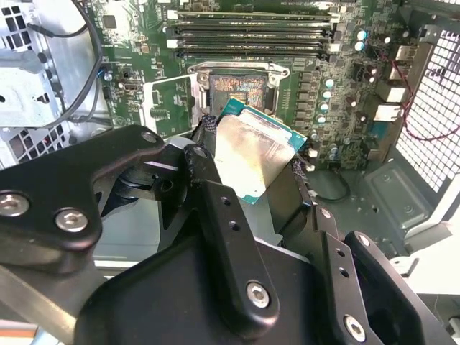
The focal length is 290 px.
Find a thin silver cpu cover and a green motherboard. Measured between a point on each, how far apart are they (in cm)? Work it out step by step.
Thin silver cpu cover: at (256, 145), depth ≈ 14.2 cm
Green motherboard: at (300, 60), depth ≈ 27.9 cm
Difference across the image ≈ 11.2 cm
Depth difference = 27.9 - 14.2 = 13.7 cm
Total distance = sqrt(difference across the image^2 + depth difference^2) = sqrt(11.2^2 + 13.7^2) = 17.7 cm
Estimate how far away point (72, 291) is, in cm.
5.8
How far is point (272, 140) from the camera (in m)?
0.14
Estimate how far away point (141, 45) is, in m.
0.27
